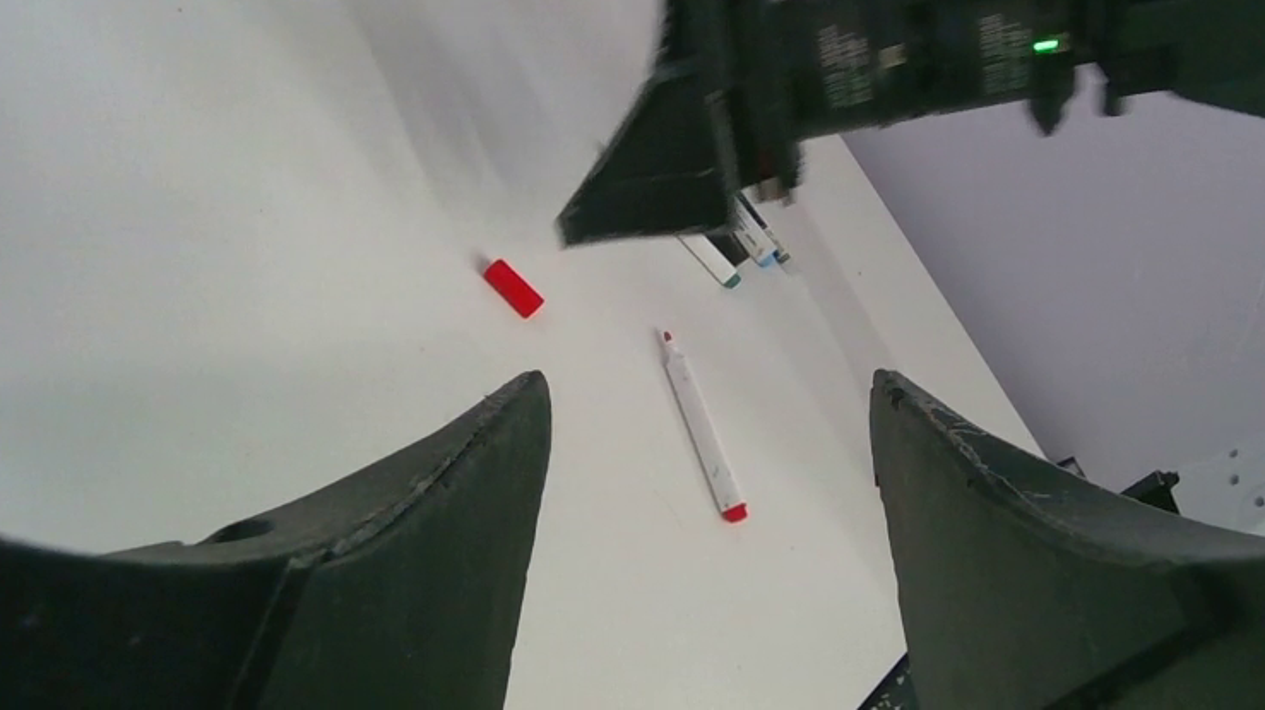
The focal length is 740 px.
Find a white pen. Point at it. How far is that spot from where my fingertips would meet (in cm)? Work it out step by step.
Where the fingertips would meet: at (710, 389), depth ≈ 14.9 cm
White pen: at (675, 363), depth ≈ 41.2 cm
Forward = object depth - fingertip depth = 41.2 - 14.9 = 26.3 cm
Right of the fingertips ≈ -2.2 cm
Down from the fingertips ≈ 1.7 cm
Total distance = √(forward² + right² + down²) = √(26.3² + (-2.2)² + 1.7²) = 26.4 cm
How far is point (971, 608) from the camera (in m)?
0.091
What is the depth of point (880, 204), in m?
0.821
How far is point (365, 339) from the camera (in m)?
0.293
